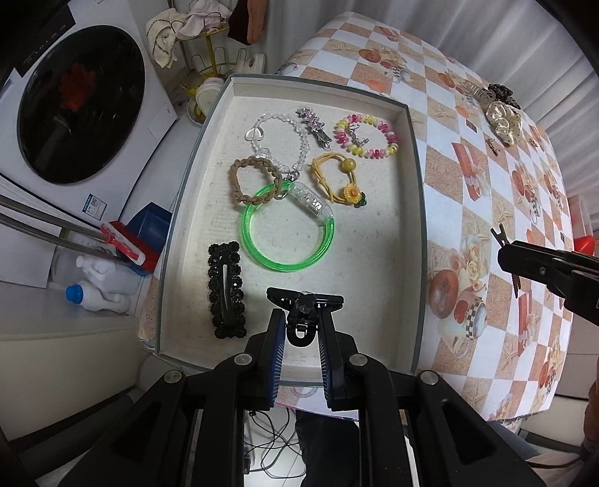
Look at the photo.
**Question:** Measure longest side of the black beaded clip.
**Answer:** In real life, the black beaded clip is about 3.1 inches long.

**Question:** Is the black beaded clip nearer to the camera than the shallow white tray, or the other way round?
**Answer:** Between the shallow white tray and the black beaded clip, the one more in the foreground is the black beaded clip.

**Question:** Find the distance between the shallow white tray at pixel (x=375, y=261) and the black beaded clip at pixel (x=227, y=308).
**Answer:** The distance from the shallow white tray at pixel (x=375, y=261) to the black beaded clip at pixel (x=227, y=308) is 5.4 inches.

